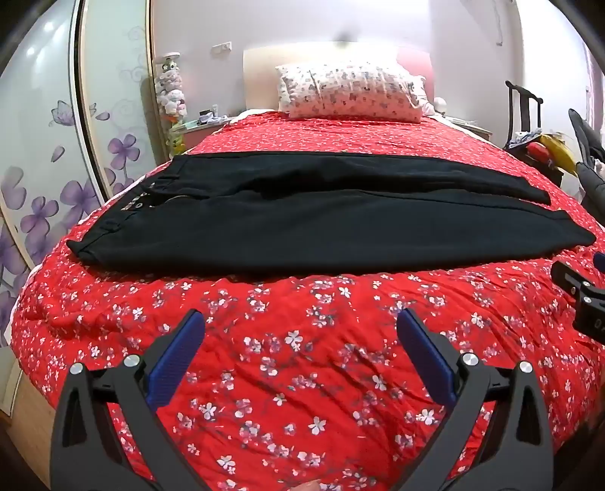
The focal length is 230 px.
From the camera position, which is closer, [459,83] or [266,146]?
[266,146]

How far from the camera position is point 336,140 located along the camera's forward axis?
66.5 centimetres

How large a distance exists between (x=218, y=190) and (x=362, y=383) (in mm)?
339

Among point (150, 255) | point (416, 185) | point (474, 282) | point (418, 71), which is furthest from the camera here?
point (418, 71)

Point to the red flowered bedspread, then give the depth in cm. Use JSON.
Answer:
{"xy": [302, 340], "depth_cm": 13.5}

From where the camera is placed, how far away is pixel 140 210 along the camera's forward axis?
33.7cm

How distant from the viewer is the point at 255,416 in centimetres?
10.5

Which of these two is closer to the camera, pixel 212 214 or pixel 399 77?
pixel 212 214

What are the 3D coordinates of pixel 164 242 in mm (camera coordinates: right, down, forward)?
(-144, -5, 214)

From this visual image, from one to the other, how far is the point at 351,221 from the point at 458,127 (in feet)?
4.610

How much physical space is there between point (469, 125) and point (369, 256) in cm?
192.9

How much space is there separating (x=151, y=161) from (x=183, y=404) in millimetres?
2144

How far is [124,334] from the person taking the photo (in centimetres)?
13.7

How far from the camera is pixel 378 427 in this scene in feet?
0.303

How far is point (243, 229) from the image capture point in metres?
0.246

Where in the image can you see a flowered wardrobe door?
[45,170]

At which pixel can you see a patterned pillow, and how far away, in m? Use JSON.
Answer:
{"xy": [351, 92], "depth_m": 0.923}

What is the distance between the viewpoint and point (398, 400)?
4.06 inches

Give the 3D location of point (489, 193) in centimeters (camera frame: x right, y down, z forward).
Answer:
(35.4, -10.0, 32.3)

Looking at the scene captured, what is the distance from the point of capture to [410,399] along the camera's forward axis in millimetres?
102
